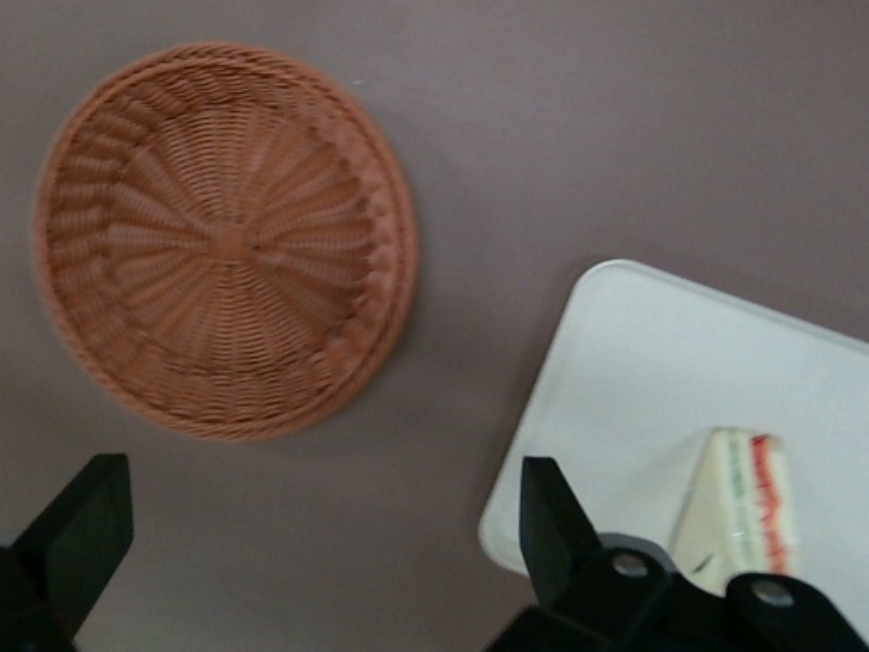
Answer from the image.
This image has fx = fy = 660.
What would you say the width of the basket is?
The physical width of the basket comes out to 28.8 centimeters.
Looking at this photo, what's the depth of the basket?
The camera is separated from the basket by 52.8 centimeters.
